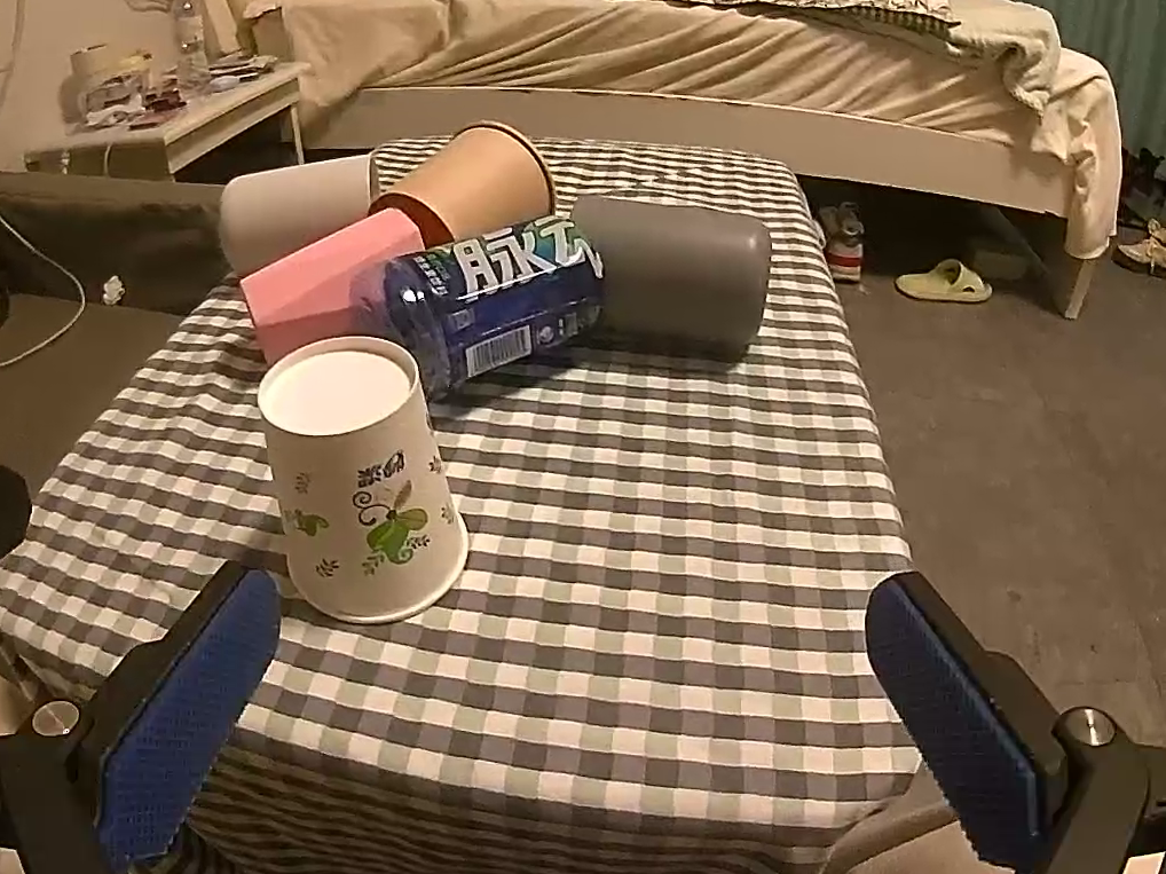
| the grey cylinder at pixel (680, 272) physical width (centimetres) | 8.1 |
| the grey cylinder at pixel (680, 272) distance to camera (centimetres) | 34.1 |
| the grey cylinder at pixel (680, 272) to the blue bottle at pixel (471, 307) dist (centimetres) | 10.6 |
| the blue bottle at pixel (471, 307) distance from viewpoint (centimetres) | 30.3 |
